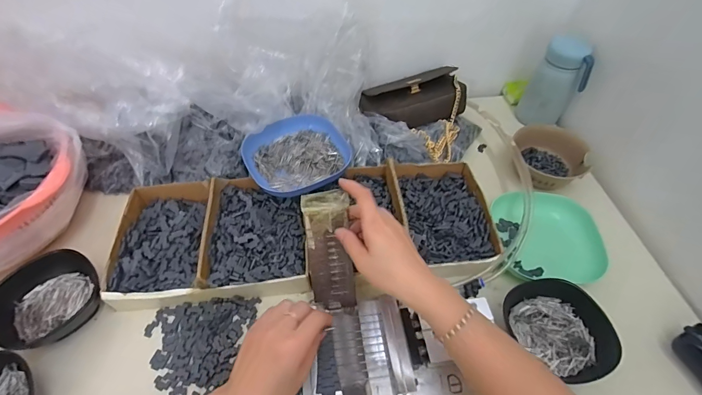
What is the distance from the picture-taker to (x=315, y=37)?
574 millimetres

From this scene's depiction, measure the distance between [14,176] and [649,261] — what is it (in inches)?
31.73

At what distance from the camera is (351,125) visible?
1.848ft

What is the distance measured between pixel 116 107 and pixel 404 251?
39.9cm

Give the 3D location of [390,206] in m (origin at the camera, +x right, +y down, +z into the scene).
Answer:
(0.055, 0.012, 0.495)

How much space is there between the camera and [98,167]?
0.560 metres

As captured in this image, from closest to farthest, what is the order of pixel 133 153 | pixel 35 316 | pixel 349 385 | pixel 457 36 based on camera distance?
pixel 349 385, pixel 35 316, pixel 133 153, pixel 457 36

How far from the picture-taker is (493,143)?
0.628 meters

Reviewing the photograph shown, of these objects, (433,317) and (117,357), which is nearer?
(433,317)

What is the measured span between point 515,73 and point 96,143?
0.731 metres

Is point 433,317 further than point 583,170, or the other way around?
point 583,170

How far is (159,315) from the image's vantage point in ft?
1.434

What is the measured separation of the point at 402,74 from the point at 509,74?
0.210 m

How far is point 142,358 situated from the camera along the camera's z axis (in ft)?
1.327

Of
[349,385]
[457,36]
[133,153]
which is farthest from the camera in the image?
[457,36]

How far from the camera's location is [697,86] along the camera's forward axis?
0.462 m

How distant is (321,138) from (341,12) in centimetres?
20.6

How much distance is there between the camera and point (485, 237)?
0.470m

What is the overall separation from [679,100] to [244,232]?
0.601 m

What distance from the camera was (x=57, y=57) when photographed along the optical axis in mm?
473

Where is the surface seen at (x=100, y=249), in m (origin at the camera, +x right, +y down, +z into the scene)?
(-0.346, 0.071, 0.497)

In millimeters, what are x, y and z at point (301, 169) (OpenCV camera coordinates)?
(-71, -40, 522)

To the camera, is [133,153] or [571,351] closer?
[571,351]
